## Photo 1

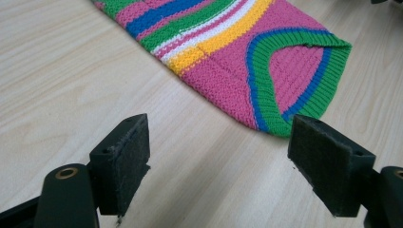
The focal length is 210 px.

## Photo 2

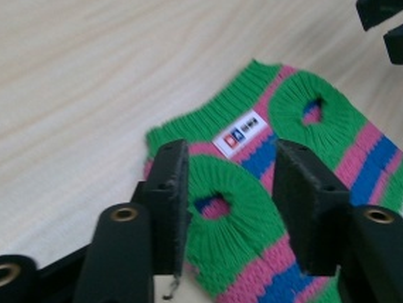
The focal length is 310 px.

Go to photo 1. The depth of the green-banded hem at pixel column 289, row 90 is 17.7 cm.
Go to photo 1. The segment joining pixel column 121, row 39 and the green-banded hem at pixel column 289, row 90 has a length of 14.8 cm.
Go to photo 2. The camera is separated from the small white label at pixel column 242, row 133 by 19.1 cm.
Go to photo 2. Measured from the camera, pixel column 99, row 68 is 20.7 cm away.
